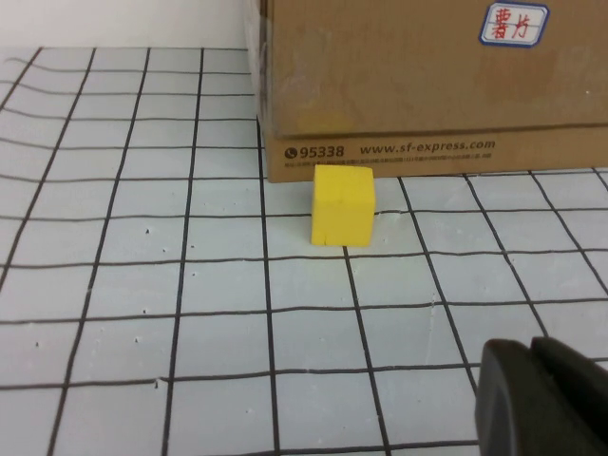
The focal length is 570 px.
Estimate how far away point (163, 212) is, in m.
0.374
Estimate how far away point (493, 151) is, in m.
0.398
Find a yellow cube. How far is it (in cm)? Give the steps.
Location: (342, 203)
Edge pixels: (342, 246), (345, 165)
Size in the image = sqrt((345 - 342)^2 + (246 - 165)^2) = 81 px
True size: about 5.0 cm
Depth = focal length * true size / size in the image = 570 * 5.0 / 81 = 35.2 cm
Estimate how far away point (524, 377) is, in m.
0.094
